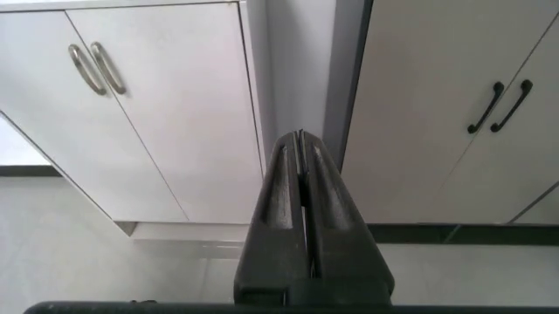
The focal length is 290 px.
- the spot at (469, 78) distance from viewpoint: 0.561 m
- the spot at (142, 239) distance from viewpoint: 1.008 m
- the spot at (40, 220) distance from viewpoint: 1.051 m
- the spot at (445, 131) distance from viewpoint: 0.680 m
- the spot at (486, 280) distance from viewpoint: 0.927 m
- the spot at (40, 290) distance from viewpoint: 0.937 m
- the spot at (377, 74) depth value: 0.543 m
